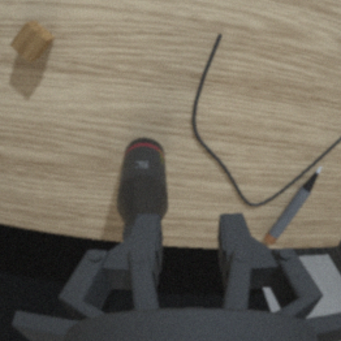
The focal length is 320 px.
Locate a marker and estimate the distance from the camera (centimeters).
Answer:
[292,210], 41.0 centimeters

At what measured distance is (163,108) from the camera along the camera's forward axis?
0.348 metres

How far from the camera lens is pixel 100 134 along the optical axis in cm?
36.0

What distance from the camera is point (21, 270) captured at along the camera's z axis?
28.14 inches

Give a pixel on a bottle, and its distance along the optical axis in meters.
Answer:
[142,183], 0.280 meters

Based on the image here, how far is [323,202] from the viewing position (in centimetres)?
42.8

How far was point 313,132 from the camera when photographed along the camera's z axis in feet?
1.218

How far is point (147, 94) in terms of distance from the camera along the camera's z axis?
0.339 m

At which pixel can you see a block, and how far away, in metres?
(31, 41), 0.276 metres

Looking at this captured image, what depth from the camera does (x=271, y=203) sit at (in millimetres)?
421
